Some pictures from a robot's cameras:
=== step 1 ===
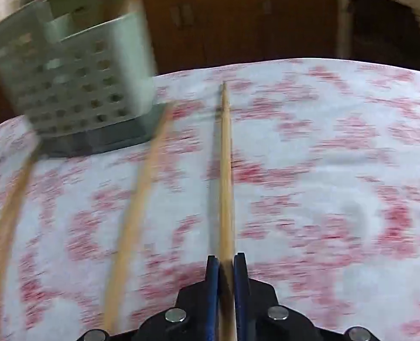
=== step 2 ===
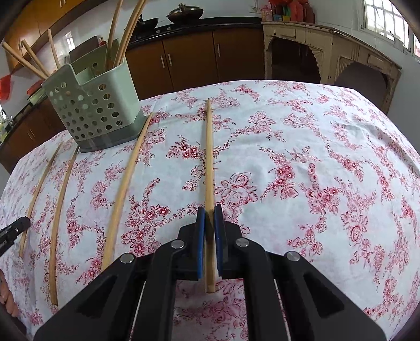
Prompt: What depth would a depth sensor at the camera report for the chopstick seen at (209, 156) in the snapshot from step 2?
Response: It's 16.9 centimetres away.

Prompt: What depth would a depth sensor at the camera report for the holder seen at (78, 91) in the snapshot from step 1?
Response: 17.5 centimetres from the camera.

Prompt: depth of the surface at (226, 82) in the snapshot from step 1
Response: The camera is 27.1 centimetres from the surface at (226, 82) in the snapshot from step 1.

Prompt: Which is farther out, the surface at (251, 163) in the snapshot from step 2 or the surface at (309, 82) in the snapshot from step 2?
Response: Looks like the surface at (309, 82) in the snapshot from step 2.

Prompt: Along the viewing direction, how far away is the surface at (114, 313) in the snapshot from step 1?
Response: Roughly 11.3 centimetres.

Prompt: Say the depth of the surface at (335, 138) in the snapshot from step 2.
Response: It's about 17.2 centimetres away.

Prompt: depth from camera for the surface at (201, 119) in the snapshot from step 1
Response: 22.5 centimetres or so.

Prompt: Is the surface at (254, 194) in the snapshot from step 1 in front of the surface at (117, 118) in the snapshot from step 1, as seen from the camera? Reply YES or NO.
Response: YES

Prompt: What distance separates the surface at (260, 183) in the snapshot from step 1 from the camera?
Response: I'd say 16.3 centimetres.

